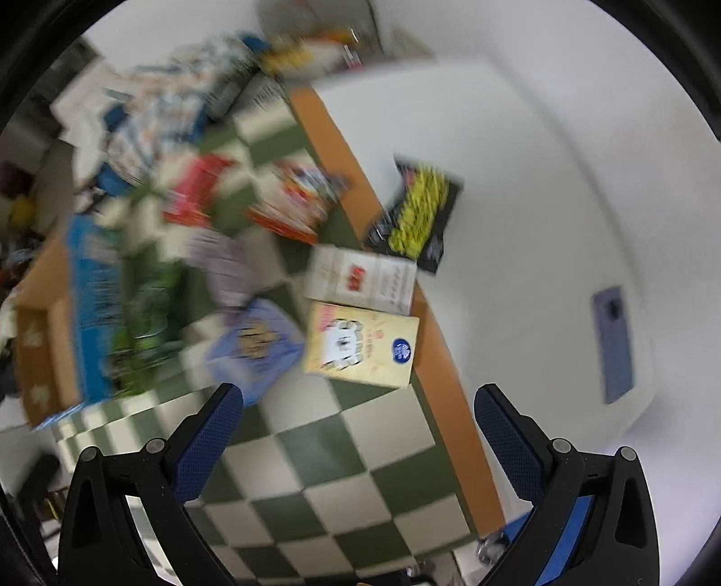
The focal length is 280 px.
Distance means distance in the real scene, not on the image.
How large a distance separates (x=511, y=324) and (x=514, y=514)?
276 millimetres

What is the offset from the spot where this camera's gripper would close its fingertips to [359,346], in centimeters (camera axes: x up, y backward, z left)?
(-0.5, -14.9, -0.1)

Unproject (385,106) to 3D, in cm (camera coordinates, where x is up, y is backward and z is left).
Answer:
(30.0, -33.8, -4.1)

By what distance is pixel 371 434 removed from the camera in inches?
11.32

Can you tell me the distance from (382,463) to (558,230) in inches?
15.02

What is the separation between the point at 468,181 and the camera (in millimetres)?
318

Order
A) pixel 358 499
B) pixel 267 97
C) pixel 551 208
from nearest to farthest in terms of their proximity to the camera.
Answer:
pixel 358 499
pixel 551 208
pixel 267 97

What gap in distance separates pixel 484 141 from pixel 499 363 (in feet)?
1.02

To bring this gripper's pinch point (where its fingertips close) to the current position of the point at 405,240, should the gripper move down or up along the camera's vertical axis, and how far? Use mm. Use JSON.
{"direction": "up", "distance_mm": 108}

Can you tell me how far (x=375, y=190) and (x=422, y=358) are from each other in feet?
0.67

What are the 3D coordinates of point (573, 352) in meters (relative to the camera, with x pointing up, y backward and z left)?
(-0.062, -0.283, -0.286)

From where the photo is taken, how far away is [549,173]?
1.035 ft

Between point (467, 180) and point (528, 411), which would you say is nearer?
point (528, 411)

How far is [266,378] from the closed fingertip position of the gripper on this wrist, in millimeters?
180

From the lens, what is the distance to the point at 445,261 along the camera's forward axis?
306 mm

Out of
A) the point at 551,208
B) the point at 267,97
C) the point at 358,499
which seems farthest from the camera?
the point at 267,97

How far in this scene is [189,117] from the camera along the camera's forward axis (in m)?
0.57

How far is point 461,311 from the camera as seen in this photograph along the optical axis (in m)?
0.30

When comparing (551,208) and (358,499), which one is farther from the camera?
(551,208)

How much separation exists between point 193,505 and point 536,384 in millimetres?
510

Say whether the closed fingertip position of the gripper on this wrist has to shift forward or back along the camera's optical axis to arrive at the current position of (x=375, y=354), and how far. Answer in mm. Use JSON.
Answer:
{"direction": "forward", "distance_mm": 146}

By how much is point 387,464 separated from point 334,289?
0.687ft

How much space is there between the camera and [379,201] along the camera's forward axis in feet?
1.05

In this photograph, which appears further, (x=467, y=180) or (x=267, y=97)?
(x=267, y=97)

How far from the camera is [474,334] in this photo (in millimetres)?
294

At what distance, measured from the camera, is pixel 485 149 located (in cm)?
32.3

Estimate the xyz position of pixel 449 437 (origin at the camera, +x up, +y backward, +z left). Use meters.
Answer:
(-0.151, -0.282, -0.105)
